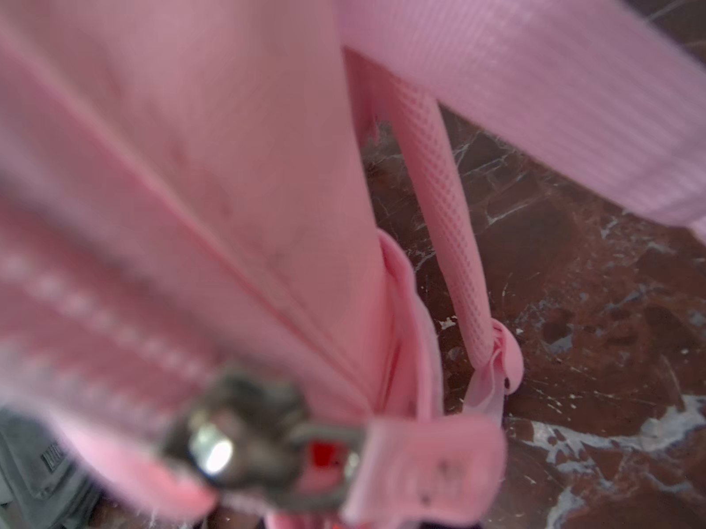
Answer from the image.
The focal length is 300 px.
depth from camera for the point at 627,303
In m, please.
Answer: Roughly 0.184 meters
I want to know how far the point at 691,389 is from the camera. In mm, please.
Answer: Roughly 156 millimeters
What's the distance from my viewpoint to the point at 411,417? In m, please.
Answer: Roughly 0.077 meters
